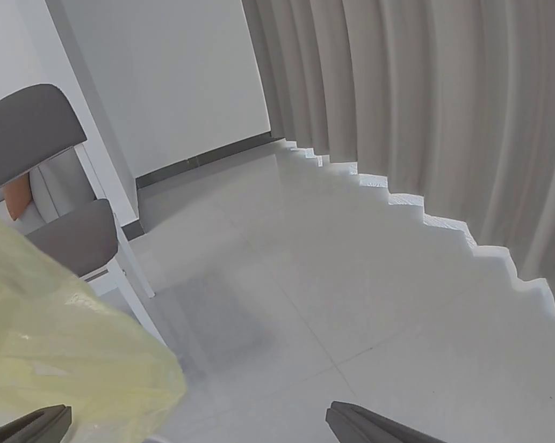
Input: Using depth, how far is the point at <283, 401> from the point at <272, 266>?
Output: around 512 millimeters
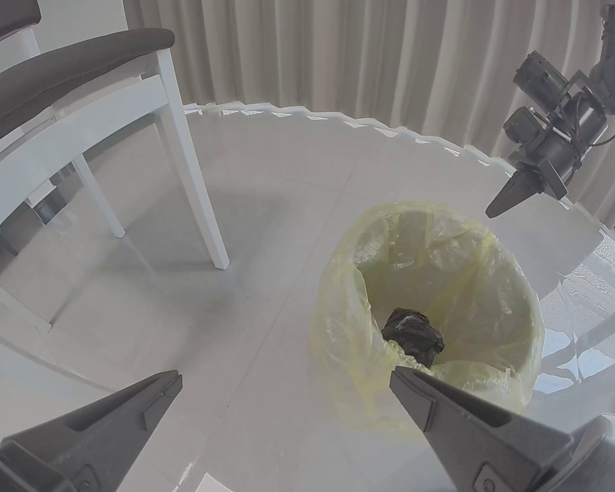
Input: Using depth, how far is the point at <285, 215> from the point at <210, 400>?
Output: around 487 millimeters
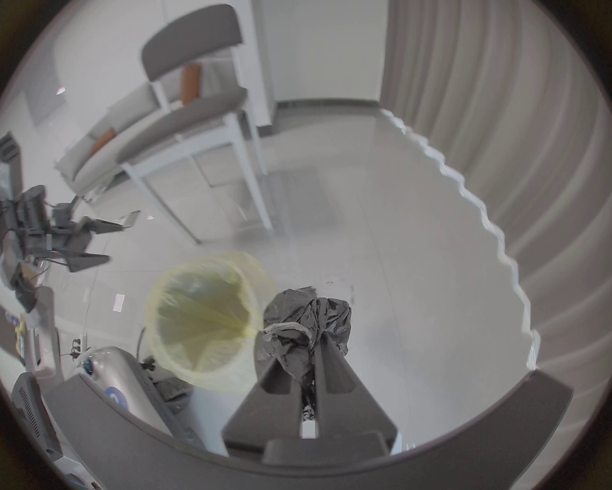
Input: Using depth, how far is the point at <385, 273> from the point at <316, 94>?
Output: around 1891 millimeters
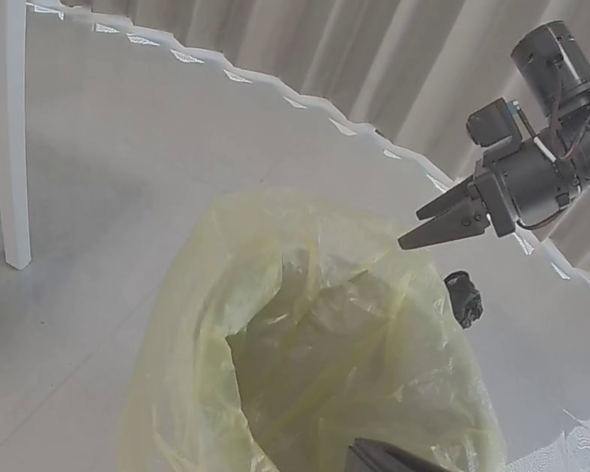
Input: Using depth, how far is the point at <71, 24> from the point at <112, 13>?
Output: around 182 millimeters
